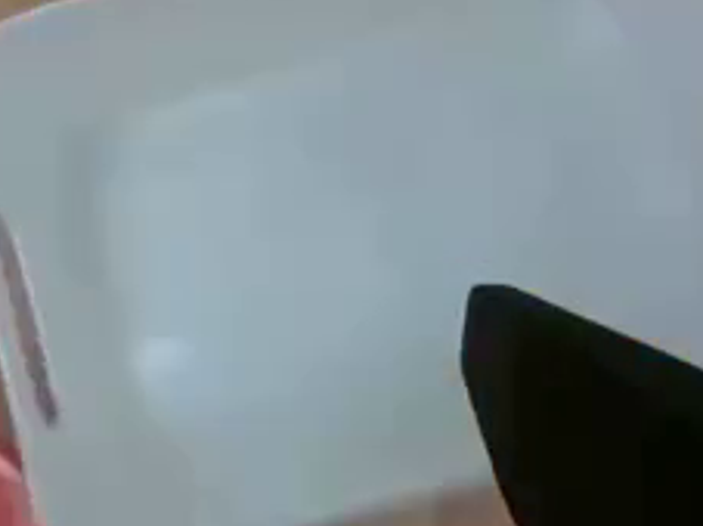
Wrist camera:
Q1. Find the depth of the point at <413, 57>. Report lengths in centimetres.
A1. 32.4 centimetres.

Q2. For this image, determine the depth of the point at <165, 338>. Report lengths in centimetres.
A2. 30.6 centimetres.

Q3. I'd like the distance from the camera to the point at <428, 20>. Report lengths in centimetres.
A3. 32.2 centimetres.

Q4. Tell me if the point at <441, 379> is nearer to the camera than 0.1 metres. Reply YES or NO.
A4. NO.

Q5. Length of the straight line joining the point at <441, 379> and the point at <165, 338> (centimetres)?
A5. 8.1 centimetres.

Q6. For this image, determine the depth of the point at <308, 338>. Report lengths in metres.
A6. 0.307 metres.

